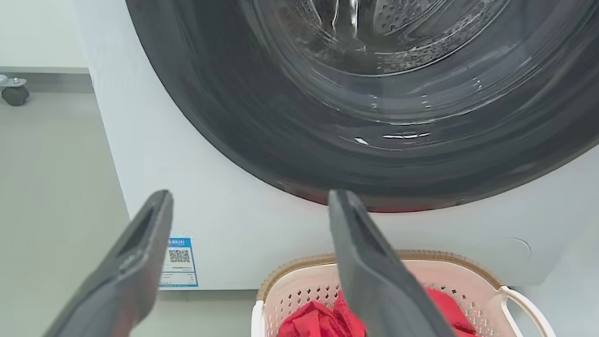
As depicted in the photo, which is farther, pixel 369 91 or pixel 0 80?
pixel 0 80

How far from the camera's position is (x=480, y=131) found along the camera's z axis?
1.425ft

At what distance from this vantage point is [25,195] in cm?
72.2

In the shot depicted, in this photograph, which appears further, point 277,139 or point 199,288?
point 199,288

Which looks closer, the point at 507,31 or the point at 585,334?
the point at 507,31

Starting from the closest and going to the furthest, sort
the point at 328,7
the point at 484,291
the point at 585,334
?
the point at 328,7 < the point at 484,291 < the point at 585,334

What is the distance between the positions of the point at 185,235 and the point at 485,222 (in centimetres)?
38.8

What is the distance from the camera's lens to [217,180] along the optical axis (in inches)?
17.55

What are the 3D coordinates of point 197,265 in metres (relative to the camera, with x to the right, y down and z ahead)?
(-0.142, 0.137, 0.536)

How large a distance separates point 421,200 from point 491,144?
91mm

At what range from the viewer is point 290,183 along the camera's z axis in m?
0.423

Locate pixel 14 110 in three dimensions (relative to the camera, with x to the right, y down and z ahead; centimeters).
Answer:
(-75.3, -15.6, 96.0)

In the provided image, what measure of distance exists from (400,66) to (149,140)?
272mm

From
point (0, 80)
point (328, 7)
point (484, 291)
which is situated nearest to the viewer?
point (328, 7)

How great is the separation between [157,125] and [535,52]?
0.382 meters

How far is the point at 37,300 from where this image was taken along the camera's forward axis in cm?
55.0

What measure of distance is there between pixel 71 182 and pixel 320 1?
65.6 centimetres

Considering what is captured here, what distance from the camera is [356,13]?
0.396 metres

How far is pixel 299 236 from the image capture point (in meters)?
0.509

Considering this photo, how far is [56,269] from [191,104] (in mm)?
442

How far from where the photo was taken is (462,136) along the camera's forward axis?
435mm

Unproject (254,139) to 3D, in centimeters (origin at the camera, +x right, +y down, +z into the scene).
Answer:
(-4.5, -2.9, 39.4)

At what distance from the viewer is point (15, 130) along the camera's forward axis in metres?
0.890
